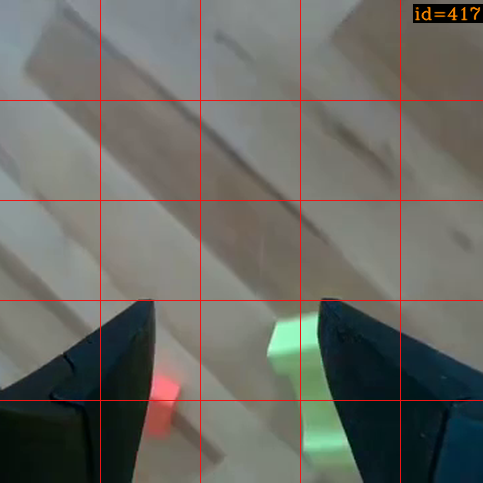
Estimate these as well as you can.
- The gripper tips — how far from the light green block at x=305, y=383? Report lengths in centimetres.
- The light green block at x=305, y=383 is 10.3 cm away.
